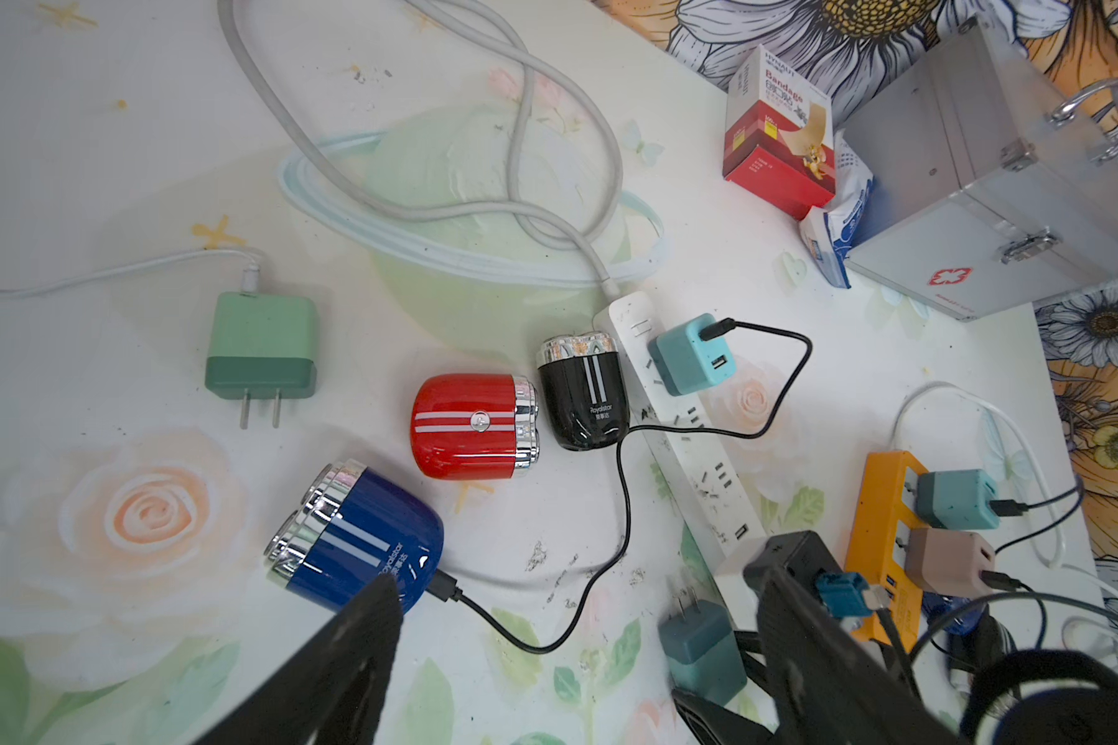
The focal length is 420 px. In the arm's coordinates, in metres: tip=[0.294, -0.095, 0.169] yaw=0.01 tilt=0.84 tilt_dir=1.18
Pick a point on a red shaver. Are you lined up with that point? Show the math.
Red shaver: at (475, 426)
Going straight down, the gripper lands at: (470, 535)
Gap right in the picture ≈ -0.006 m
Gap up in the picture ≈ 0.055 m
Picture right, in the arm's axes = (cos(yaw), sin(yaw)) = (cos(0.01), sin(0.01)) = (1.000, 0.010)
Picture up, in the arm's axes = (-sin(yaw), cos(yaw)) = (-0.010, 1.000)
Move = gap right × picture right + gap up × picture up = -0.006 × (1.000, 0.010) + 0.055 × (-0.010, 1.000) = (-0.007, 0.055) m
Target = tip + move = (0.294, -0.095) + (-0.007, 0.055) = (0.287, -0.040) m
Distance to move = √((-0.007)² + 0.055²) = 0.055 m
Lined up (within 0.02 m)? 0.055 ≥ 0.02, so no
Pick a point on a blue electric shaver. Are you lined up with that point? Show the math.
Blue electric shaver: at (361, 536)
Going straight down, the gripper lands at: (470, 535)
Gap right in the picture ≈ -0.055 m
Gap up in the picture ≈ 0.005 m
Picture right, in the arm's axes = (cos(yaw), sin(yaw)) = (cos(0.01), sin(0.01)) = (1.000, 0.010)
Picture up, in the arm's axes = (-sin(yaw), cos(yaw)) = (-0.010, 1.000)
Move = gap right × picture right + gap up × picture up = -0.055 × (1.000, 0.010) + 0.005 × (-0.010, 1.000) = (-0.055, 0.004) m
Target = tip + move = (0.294, -0.095) + (-0.055, 0.004) = (0.239, -0.091) m
Distance to move = √((-0.055)² + 0.004²) = 0.055 m
Lined up (within 0.02 m)? 0.055 ≥ 0.02, so no
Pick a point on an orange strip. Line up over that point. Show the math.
Orange strip: at (882, 517)
Going straight down, the gripper lands at: (470, 535)
Gap right in the picture ≈ 0.340 m
Gap up in the picture ≈ 0.002 m
Picture right, in the arm's axes = (cos(yaw), sin(yaw)) = (cos(0.01), sin(0.01)) = (1.000, 0.010)
Picture up, in the arm's axes = (-sin(yaw), cos(yaw)) = (-0.010, 1.000)
Move = gap right × picture right + gap up × picture up = 0.340 × (1.000, 0.010) + 0.002 × (-0.010, 1.000) = (0.340, 0.005) m
Target = tip + move = (0.294, -0.095) + (0.340, 0.005) = (0.634, -0.090) m
Distance to move = √(0.340² + 0.005²) = 0.340 m
Lined up to begin with (within 0.02 m)? 0.340 ≥ 0.02, so no
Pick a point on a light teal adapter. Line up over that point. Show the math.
Light teal adapter: at (691, 352)
Going straight down, the gripper lands at: (470, 535)
Gap right in the picture ≈ 0.115 m
Gap up in the picture ≈ 0.099 m
Picture right, in the arm's axes = (cos(yaw), sin(yaw)) = (cos(0.01), sin(0.01)) = (1.000, 0.010)
Picture up, in the arm's axes = (-sin(yaw), cos(yaw)) = (-0.010, 1.000)
Move = gap right × picture right + gap up × picture up = 0.115 × (1.000, 0.010) + 0.099 × (-0.010, 1.000) = (0.114, 0.100) m
Target = tip + move = (0.294, -0.095) + (0.114, 0.100) = (0.408, 0.005) m
Distance to move = √(0.114² + 0.100²) = 0.152 m
Lined up to begin with (within 0.02 m)? 0.152 ≥ 0.02, so no
